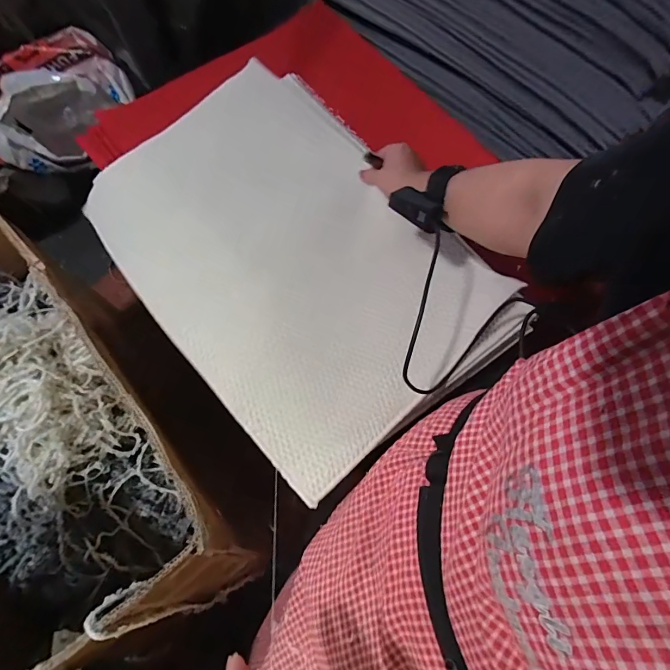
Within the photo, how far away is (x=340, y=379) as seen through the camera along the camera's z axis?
20.26 inches

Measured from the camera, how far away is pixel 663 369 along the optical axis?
0.492 feet

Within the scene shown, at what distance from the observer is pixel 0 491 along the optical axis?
1.909ft

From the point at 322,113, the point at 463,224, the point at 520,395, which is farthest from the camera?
the point at 322,113

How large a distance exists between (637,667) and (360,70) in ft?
3.392

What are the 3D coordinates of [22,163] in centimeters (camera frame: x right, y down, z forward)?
(-75.9, -41.6, 95.8)

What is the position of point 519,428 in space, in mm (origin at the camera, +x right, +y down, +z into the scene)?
(96, 49, 205)

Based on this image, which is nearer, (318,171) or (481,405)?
(481,405)

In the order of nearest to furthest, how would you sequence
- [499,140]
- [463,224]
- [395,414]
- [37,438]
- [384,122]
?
[463,224]
[395,414]
[37,438]
[499,140]
[384,122]

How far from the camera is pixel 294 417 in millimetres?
491

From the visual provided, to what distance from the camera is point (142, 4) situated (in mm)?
1324

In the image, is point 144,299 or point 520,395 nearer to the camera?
point 520,395

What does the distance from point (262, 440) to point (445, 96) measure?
0.852 metres

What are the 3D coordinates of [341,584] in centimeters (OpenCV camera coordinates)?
(0.6, 23.6, 37.5)

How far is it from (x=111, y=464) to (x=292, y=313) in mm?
367

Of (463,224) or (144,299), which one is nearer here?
(463,224)

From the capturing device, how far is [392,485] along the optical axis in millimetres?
379

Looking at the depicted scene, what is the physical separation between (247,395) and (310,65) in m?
0.820

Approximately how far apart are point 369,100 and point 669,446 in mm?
986

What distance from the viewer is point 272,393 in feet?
1.639

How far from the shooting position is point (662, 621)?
0.135m

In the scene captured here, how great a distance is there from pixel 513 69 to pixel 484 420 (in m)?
0.728

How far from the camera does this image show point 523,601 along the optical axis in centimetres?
18.0
